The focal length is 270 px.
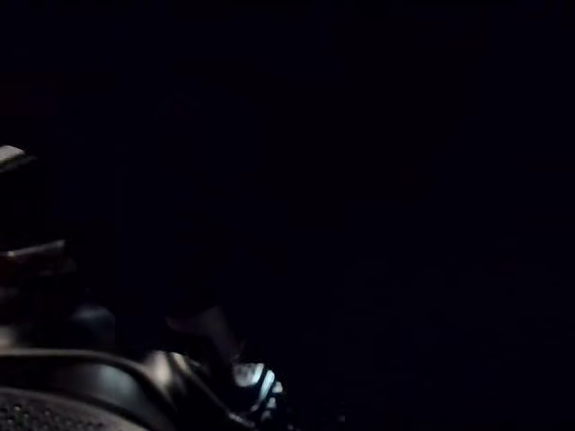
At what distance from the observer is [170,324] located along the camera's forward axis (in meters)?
0.073

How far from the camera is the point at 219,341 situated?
7.5 centimetres

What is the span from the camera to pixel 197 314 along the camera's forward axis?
71mm

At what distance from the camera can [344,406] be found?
78 mm

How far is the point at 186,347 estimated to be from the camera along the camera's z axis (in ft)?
0.257

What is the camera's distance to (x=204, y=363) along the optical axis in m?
0.080

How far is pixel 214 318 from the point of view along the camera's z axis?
7.3 cm
